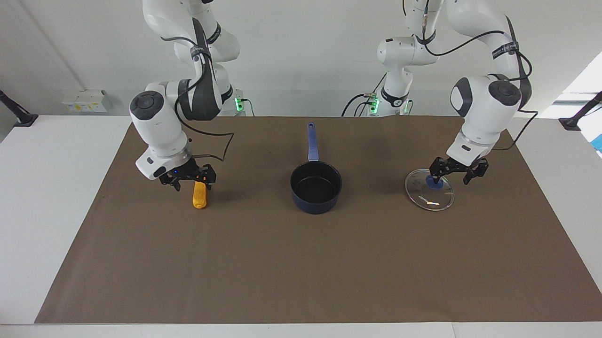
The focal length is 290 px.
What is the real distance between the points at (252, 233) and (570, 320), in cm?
92.8
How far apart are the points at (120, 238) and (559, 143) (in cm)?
167.9
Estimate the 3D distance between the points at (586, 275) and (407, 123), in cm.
74.4
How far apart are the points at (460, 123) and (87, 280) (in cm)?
144.6
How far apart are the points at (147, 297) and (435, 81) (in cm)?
194.5
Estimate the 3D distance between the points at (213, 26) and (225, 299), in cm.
91.2
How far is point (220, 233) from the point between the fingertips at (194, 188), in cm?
16.7
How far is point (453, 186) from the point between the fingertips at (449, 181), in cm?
17.7
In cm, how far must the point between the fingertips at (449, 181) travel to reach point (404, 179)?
18.6
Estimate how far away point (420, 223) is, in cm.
94.9
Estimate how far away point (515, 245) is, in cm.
91.7
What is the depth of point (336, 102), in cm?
202.1
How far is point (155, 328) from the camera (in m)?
0.766
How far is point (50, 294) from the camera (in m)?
0.806
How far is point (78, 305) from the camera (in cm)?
79.2
